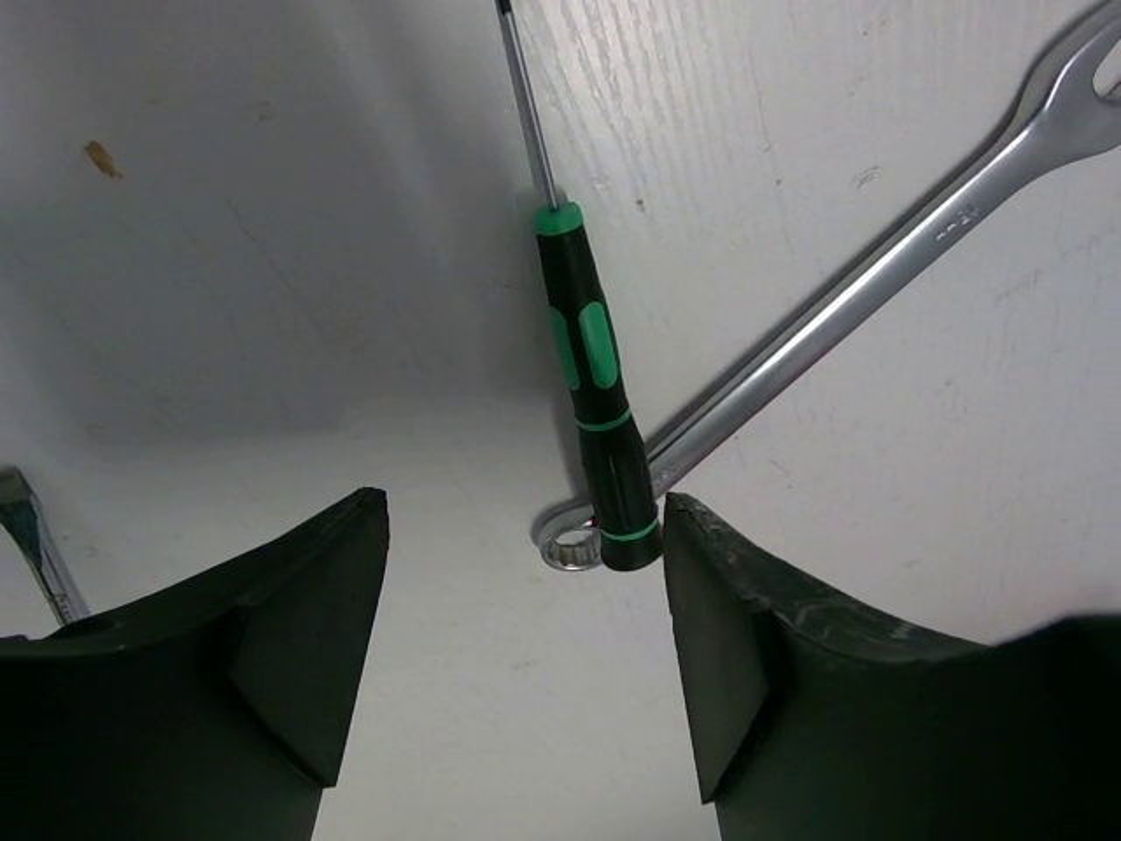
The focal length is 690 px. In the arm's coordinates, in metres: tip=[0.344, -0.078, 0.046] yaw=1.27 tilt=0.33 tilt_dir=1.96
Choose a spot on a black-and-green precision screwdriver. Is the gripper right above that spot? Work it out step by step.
Black-and-green precision screwdriver: at (613, 454)
Where the gripper would land: (494, 418)
Gap right in the image: about 0.026 m
Gap up in the image: about -0.002 m
Image right, in the arm's axes = (cos(yaw), sin(yaw)) = (cos(1.27), sin(1.27)) = (0.296, 0.955)
Image up, in the arm's axes = (-sin(yaw), cos(yaw)) = (-0.955, 0.296)
Move = gap right * image right + gap up * image up = 0.026 * (0.296, 0.955) + (-0.002) * (-0.955, 0.296) = (0.010, 0.024) m
Goal = tip + move = (0.344, -0.078) + (0.010, 0.024) = (0.354, -0.054) m
Length of the move = sqrt(0.010^2 + 0.024^2) = 0.026 m
Lined up (within 0.02 m)? 0.026 >= 0.02, so no
